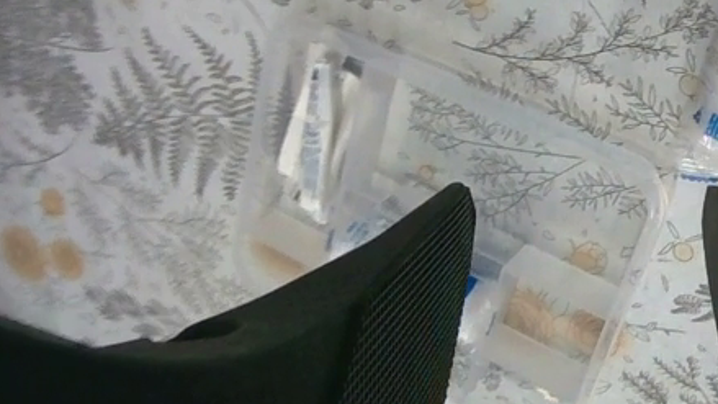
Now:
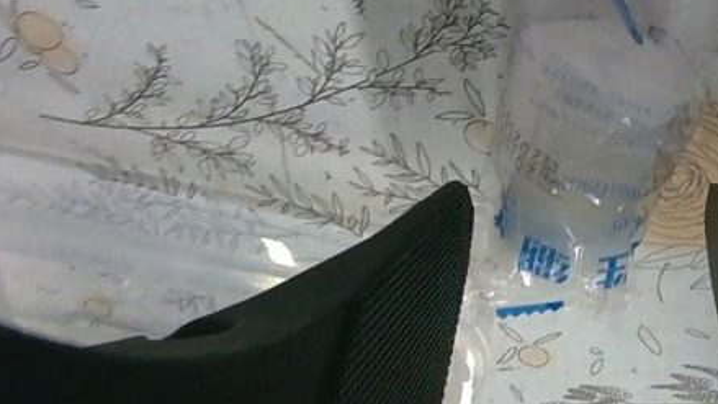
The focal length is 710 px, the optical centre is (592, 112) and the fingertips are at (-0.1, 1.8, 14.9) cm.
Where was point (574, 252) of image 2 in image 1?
out of view
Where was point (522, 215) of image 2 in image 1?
[712, 103]
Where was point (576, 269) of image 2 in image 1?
out of view
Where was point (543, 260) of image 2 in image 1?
out of view
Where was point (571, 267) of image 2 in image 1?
out of view
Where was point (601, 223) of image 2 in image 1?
out of view
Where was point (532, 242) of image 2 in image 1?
[716, 116]
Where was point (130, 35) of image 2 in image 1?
[520, 2]
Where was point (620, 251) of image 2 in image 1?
out of view
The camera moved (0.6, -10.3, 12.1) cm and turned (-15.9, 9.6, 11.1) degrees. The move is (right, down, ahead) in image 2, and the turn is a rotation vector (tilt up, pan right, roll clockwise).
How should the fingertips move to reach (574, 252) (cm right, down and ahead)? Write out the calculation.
In image 1: out of view, so can't triangulate
Depth ≈ 13.9 cm
Right of the camera = (x − centre x) × depth / focal length = (574 − 592) × 13.9 / 710 = -0.4 cm
Down from the camera = (y − centre y) × depth / focal length = (252 − 112) × 13.9 / 710 = 2.7 cm
From the fingertips = (right, down, depth) − fingertips = (-0.4, 2.7, 13.9) − (-0.1, 1.8, 14.9) = (-0.3, 0.9, -1.0) cm
Between the fingers? yes
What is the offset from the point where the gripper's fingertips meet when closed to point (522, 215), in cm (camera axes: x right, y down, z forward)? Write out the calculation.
In image 1: (712, 103)
Lens distortion: small
With the camera's turn undone = (712, 103) rotated by (15.9, -9.6, -11.1) degrees = (571, -110)
Parallax in y = -110 − 215 = -325 px
Pixels from centre = -110 − 112 = -222 px
Depth = (focal length × move down − pixels from centre × move ahead) / parallax = (710 × (-10.3) − (-222) × 12.1) / (-325) = (-7313 − (-2686.2)) / (-325) = -4626.8 / (-325) = 14.2 cm
Right of the camera = (x − centre x) × depth / focal length = (522 − 592) × 14.2 / 710 = -1.4 cm
Down from the camera = (y − centre y) × depth / focal length = (215 − 112) × 14.2 / 710 = 2.1 cm
From the fingertips = (right, down, depth) − fingertips = (-1.4, 2.1, 14.2) − (-0.1, 1.8, 14.9) = (-1.3, 0.3, -0.7) cm
Between the fingers? yes
